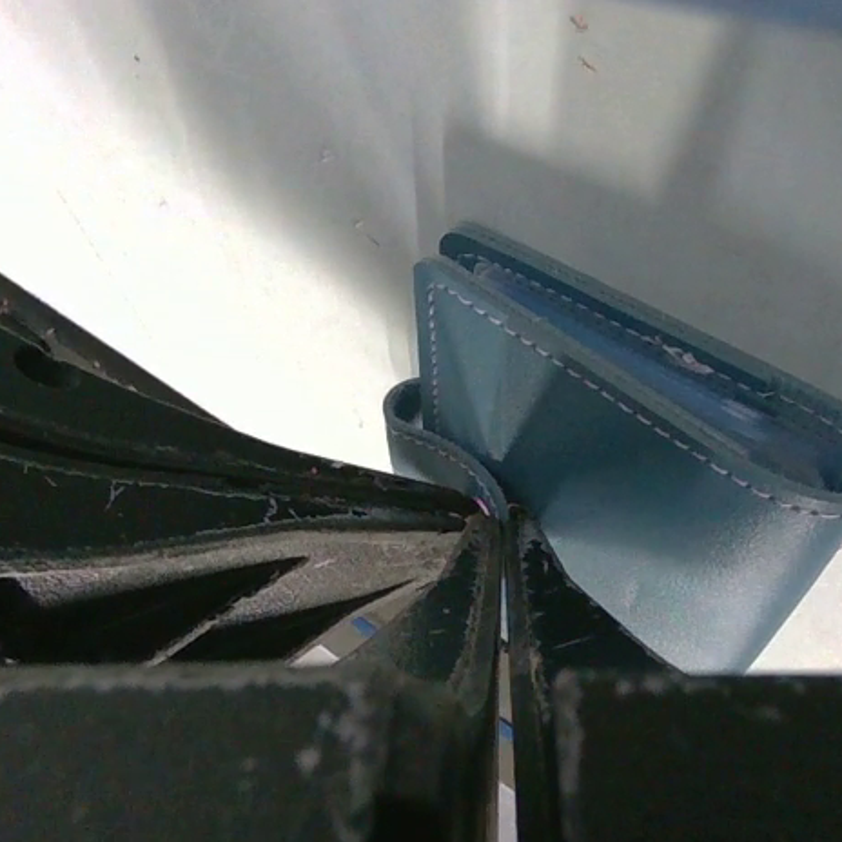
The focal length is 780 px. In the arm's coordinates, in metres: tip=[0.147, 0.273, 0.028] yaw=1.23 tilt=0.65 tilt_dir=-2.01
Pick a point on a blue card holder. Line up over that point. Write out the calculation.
Blue card holder: pixel (697, 472)
Spot straight below the gripper: (559, 471)
Offset right in the picture ≈ 0.032 m
Offset up in the picture ≈ 0.040 m
Picture right, in the arm's axes = (cos(yaw), sin(yaw)) = (cos(1.23), sin(1.23)) = (0.334, 0.942)
Picture up, in the arm's axes = (-sin(yaw), cos(yaw)) = (-0.942, 0.334)
Move = offset right × picture right + offset up × picture up = 0.032 × (0.334, 0.942) + 0.040 × (-0.942, 0.334) = (-0.027, 0.044) m
New position = tip + move = (0.147, 0.273) + (-0.027, 0.044) = (0.120, 0.317) m
Distance to move = √((-0.027)² + 0.044²) = 0.052 m
Already lined up (within 0.02 m)? 0.052 ≥ 0.02, so no
